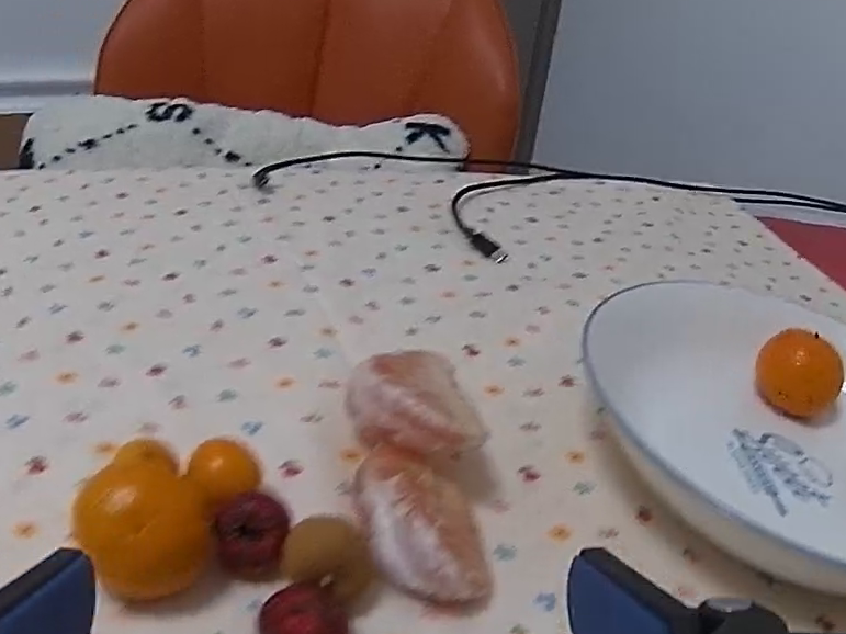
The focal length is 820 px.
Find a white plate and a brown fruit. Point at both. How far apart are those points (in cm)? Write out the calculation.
White plate: pixel (768, 486), depth ≈ 29.6 cm
Brown fruit: pixel (323, 551), depth ≈ 22.3 cm
Offset in the image plane ≈ 17.8 cm
Depth offset = 29.6 - 22.3 = 7.3 cm
Total distance = sqrt(offset in the image plane^2 + depth offset^2) = sqrt(17.8^2 + 7.3^2) = 19.2 cm
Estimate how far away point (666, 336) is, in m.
0.354
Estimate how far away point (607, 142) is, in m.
1.612
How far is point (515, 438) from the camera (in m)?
0.315
